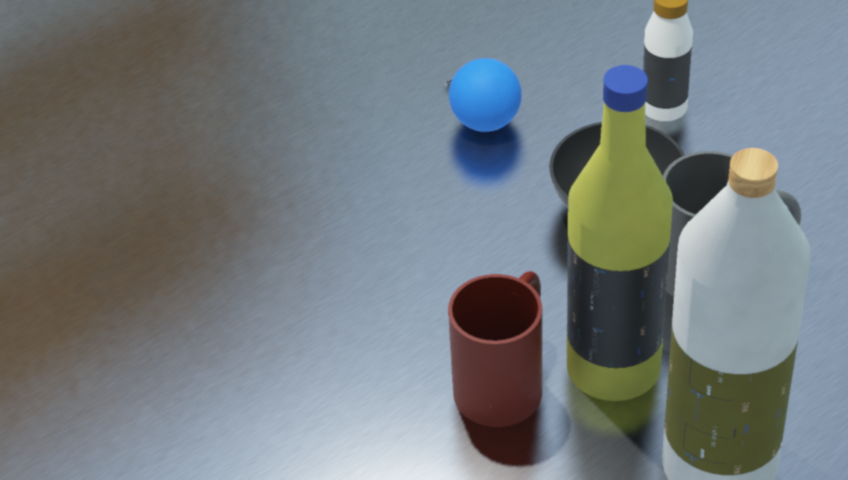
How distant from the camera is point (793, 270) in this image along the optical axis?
45.28 inches

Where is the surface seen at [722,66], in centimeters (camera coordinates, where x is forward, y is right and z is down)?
(166.7, 28.4, -16.5)

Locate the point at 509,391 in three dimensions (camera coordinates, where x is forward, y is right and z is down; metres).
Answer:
(1.346, 0.066, 0.116)

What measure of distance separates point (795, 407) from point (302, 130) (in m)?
0.53

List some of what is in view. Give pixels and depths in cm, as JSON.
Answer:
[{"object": "ball", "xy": [485, 94], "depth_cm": 157.1}]

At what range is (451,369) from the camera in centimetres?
137.9

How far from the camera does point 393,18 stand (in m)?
1.74

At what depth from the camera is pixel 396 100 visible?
1656mm

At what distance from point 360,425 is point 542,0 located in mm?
559

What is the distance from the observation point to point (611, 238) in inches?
49.56

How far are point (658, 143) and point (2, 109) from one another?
2.052ft

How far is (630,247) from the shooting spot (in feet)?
4.15

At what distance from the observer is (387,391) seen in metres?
1.41

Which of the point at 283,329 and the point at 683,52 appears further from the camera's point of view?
the point at 683,52

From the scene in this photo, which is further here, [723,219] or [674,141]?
[674,141]

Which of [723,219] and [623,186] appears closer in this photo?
[723,219]

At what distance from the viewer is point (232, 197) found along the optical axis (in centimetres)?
157.4

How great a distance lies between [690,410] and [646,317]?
0.10 metres
